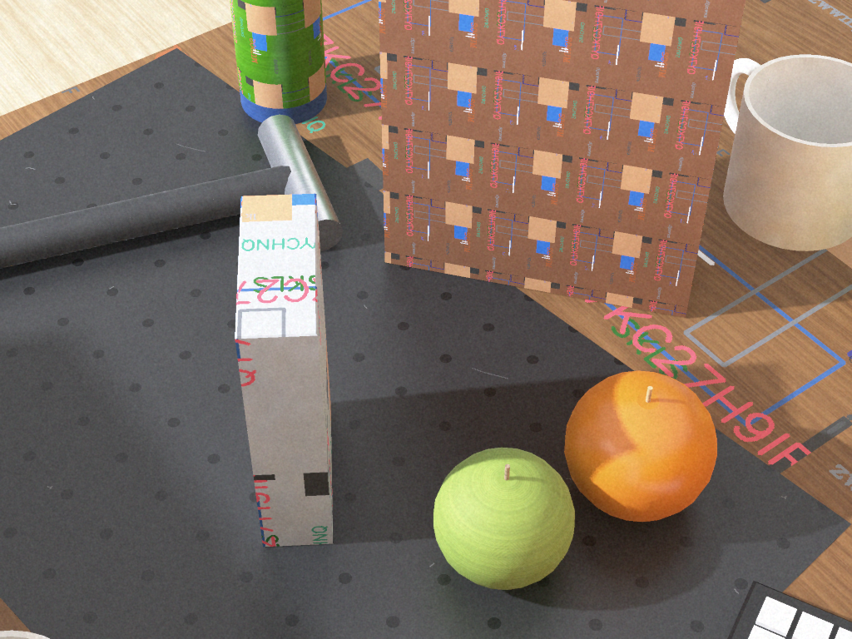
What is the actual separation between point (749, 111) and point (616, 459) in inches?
10.72

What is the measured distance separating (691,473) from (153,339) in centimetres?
33.6

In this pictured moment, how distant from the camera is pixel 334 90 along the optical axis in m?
1.063

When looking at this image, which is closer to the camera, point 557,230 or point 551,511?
point 551,511

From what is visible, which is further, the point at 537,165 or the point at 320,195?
the point at 320,195

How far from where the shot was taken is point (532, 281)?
36.19 inches

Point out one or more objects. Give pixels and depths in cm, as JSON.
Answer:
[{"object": "hammer", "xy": [179, 205], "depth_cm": 94.4}, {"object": "box", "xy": [285, 368], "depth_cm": 68.8}]

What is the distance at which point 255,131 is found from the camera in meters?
1.031

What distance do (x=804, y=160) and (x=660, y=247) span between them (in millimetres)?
109

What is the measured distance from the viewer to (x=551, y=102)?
2.679 feet

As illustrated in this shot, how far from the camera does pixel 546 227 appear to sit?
2.900 feet

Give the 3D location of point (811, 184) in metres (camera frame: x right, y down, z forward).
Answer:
(0.236, -0.083, 0.909)

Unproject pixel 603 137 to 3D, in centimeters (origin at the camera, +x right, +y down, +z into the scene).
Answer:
(9.9, -10.1, 82.5)

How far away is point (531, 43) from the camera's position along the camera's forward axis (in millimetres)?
792

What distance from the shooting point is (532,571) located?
2.427 ft

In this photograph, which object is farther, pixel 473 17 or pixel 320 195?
pixel 320 195

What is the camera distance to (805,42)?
3.621 feet

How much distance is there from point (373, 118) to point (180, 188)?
0.160 metres
